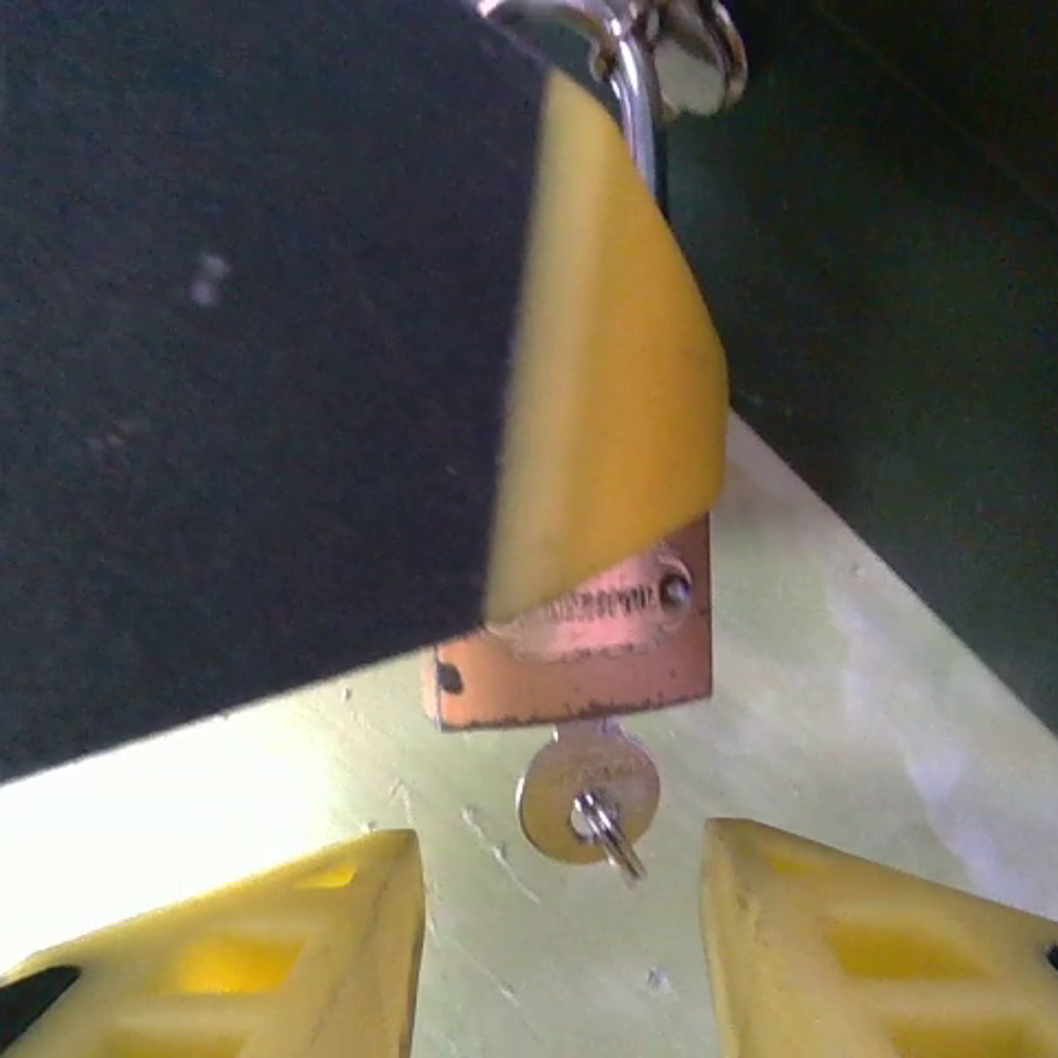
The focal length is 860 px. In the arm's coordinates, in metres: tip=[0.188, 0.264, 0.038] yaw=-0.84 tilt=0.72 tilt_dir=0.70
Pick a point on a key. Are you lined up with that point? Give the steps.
Key: pixel (589, 796)
Spot straight below the gripper: (560, 859)
Offset right in the image ≈ 0.003 m
Offset up in the image ≈ 0.007 m
Image right, in the arm's axes = (cos(yaw), sin(yaw)) = (cos(-0.84), sin(-0.84)) = (0.667, -0.745)
Image up, in the arm's axes = (-sin(yaw), cos(yaw)) = (0.745, 0.667)
Move = offset right × image right + offset up × image up = 0.003 × (0.667, -0.745) + 0.007 × (0.745, 0.667) = (0.007, 0.002) m
New position = tip + move = (0.188, 0.264) + (0.007, 0.002) = (0.195, 0.266) m
Distance to move = √(0.007² + 0.002²) = 0.007 m
Lined up (within 0.02 m)? 0.007 < 0.02, so yes
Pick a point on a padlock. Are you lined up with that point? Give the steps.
Padlock: pixel (574, 649)
Spot straight below the gripper: (560, 859)
Offset right in the image ≈ 0.001 m
Offset up in the image ≈ 0.021 m
Image right, in the arm's axes = (cos(yaw), sin(yaw)) = (cos(-0.84), sin(-0.84)) = (0.667, -0.745)
Image up, in the arm's axes = (-sin(yaw), cos(yaw)) = (0.745, 0.667)
Move = offset right × image right + offset up × image up = 0.001 × (0.667, -0.745) + 0.021 × (0.745, 0.667) = (0.016, 0.013) m
New position = tip + move = (0.188, 0.264) + (0.016, 0.013) = (0.204, 0.277) m
Distance to move = √(0.016² + 0.013²) = 0.021 m
Lined up (within 0.02 m)? 0.021 ≥ 0.02, so no
